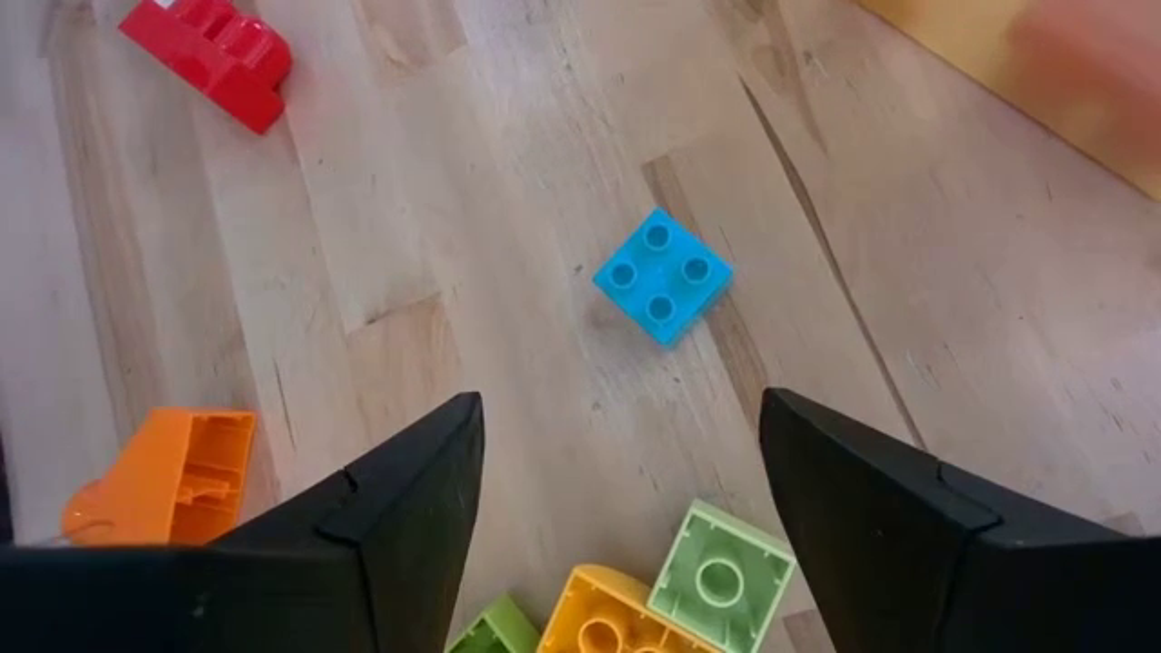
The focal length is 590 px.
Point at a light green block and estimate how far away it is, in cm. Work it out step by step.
Pixel: (721, 579)
Opposite edges: (668, 554), (775, 607)
Apparent size = √((775 - 668)² + (607 - 554)²) = 119 px
Actual size ≈ 3.2 cm
Distance = focal length · actual size / apparent size = 590 · 3.2 / 119 = 15.9 cm
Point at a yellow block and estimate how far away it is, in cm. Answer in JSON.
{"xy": [608, 623], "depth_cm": 17.2}
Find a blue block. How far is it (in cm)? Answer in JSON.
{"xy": [663, 272], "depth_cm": 18.4}
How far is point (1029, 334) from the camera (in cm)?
17.4
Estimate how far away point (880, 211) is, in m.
0.190
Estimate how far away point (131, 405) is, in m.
0.259
